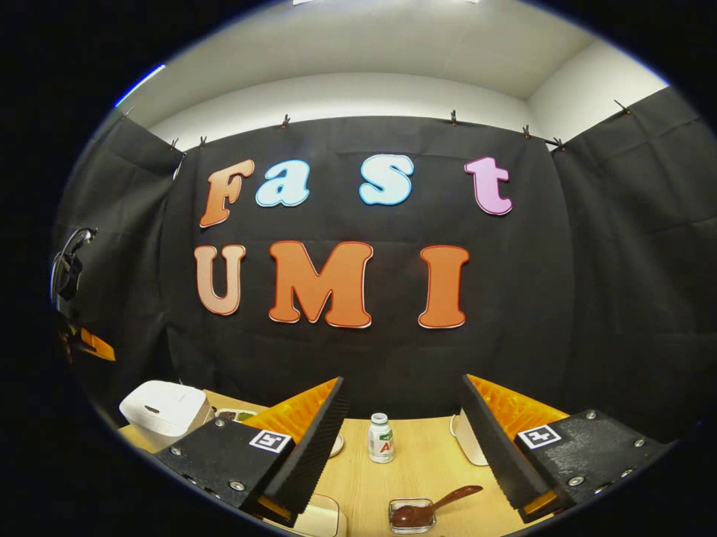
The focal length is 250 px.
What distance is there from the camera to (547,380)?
605 millimetres

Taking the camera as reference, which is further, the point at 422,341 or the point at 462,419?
the point at 422,341

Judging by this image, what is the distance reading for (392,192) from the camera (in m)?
0.80

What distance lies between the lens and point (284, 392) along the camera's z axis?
2.559 ft

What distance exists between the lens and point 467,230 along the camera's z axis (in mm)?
751

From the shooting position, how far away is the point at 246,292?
2.702 feet

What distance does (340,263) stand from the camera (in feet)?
2.61

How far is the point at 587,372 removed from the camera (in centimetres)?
46.3

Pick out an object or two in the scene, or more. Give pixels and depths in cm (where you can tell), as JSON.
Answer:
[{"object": "small clear glass dish", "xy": [398, 523]}, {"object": "red label", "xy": [381, 438], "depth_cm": 39.6}, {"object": "rice cooker", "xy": [163, 409]}]

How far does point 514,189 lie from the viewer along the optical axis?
75.1cm

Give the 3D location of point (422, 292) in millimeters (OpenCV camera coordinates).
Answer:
(205, 90, 751)

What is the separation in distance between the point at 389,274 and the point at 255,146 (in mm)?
877

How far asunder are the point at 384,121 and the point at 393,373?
3.706 ft

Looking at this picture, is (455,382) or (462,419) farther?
(455,382)

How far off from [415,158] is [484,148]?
1.058 ft

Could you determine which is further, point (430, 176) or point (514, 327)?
point (430, 176)

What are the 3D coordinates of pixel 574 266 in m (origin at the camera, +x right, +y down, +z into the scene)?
(0.831, -0.015, 0.650)

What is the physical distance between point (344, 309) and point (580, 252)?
926mm
